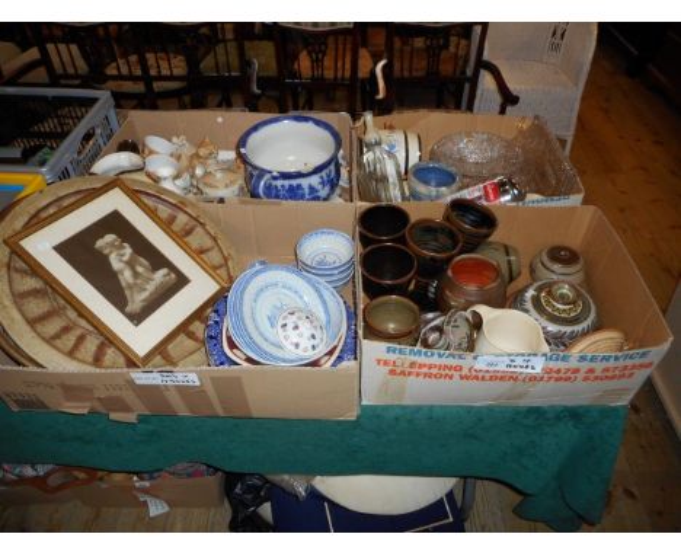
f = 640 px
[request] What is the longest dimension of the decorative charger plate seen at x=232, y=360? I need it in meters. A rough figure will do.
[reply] roughly 0.27 metres
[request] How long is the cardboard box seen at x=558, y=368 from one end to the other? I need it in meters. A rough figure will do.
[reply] roughly 0.53 metres
